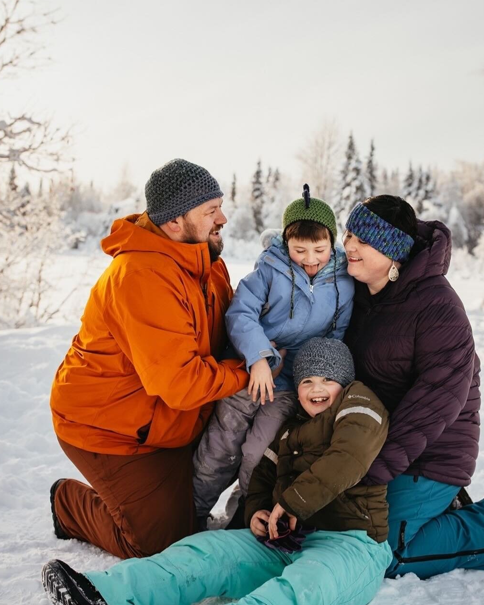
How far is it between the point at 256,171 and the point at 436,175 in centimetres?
2312

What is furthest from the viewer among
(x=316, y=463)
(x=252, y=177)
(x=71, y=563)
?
(x=252, y=177)

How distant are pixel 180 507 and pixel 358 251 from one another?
1.63 m

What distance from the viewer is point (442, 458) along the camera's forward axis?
8.97 ft

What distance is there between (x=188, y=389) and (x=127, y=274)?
626mm

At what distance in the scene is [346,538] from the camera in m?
2.35

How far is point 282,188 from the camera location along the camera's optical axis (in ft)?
159

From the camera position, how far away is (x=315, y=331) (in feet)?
10.1

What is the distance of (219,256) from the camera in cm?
340

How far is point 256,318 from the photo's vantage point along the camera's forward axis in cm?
299

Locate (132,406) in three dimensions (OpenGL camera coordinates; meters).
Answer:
(-0.55, -0.53, -2.84)

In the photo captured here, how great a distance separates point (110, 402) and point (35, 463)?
1577 mm

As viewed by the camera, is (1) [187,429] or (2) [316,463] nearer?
(2) [316,463]

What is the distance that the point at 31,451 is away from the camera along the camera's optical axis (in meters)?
4.18

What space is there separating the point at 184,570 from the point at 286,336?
1.32 m

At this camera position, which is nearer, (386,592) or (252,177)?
(386,592)

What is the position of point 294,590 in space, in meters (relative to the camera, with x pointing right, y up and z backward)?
(0.19, -1.06, -2.04)

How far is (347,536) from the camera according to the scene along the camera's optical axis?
7.77 ft

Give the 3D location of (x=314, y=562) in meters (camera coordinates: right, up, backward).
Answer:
(0.29, -1.02, -2.18)

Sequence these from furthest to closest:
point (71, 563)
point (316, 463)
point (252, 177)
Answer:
point (252, 177) > point (71, 563) > point (316, 463)

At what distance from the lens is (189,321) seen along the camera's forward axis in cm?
277

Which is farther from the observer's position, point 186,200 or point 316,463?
point 186,200

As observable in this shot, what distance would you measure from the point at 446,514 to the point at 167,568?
4.71 ft
